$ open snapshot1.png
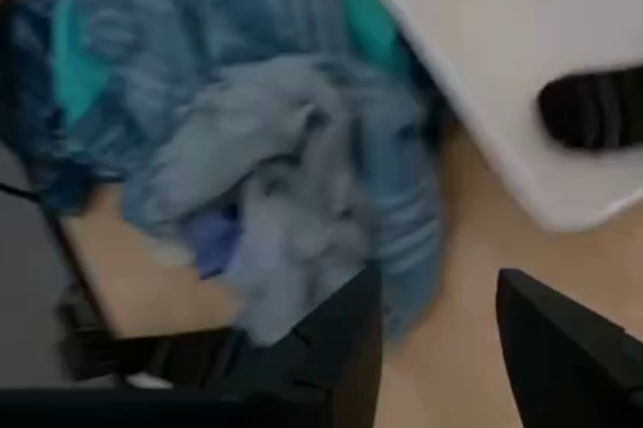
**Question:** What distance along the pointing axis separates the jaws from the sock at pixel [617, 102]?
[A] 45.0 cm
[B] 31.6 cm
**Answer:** [B]

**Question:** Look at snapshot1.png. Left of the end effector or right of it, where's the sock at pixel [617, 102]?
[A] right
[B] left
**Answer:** [A]

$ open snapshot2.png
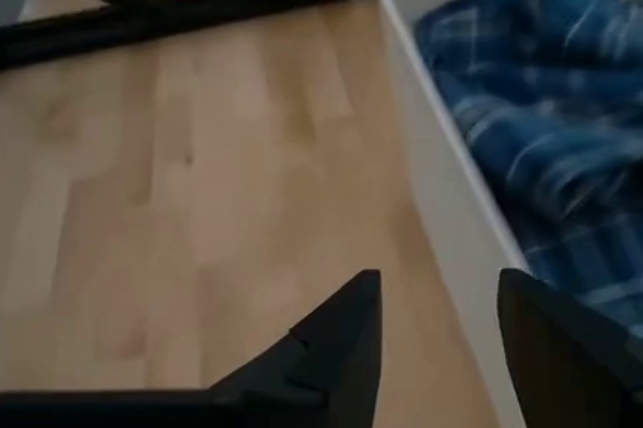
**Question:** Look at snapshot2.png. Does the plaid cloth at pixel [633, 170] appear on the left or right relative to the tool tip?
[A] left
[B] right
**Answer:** [B]

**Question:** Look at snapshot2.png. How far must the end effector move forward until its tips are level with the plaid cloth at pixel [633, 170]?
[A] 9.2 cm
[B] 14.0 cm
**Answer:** [A]

